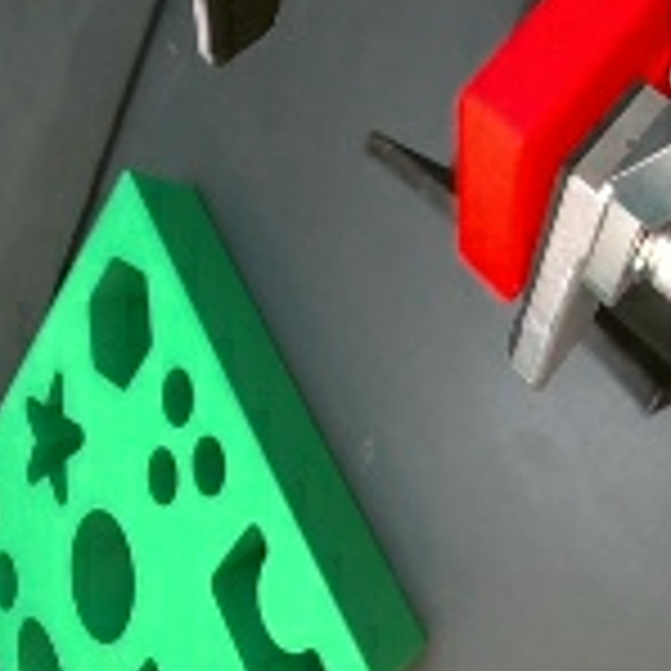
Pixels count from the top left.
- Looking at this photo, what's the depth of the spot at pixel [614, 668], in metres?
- 0.281 metres
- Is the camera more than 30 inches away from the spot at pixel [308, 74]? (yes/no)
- No
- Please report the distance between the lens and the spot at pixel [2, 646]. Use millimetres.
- 424 millimetres
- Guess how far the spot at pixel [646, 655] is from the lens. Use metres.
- 0.275 metres
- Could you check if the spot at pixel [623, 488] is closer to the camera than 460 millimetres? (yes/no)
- Yes
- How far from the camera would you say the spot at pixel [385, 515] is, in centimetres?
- 33.8 centimetres
